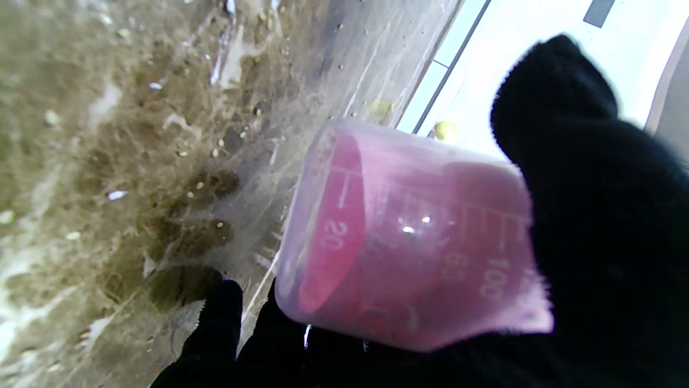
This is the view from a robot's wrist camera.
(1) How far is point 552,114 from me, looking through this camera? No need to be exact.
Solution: Maybe 6 cm.
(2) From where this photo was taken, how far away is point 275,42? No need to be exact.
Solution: Roughly 12 cm.
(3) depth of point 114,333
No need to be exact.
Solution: Roughly 11 cm.
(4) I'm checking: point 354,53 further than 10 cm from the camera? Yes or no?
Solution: Yes
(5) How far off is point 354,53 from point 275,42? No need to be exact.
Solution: Around 9 cm, point to point.
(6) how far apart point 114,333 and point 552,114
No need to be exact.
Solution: My estimate is 15 cm.
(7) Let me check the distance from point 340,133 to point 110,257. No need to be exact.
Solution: It comes to 8 cm.
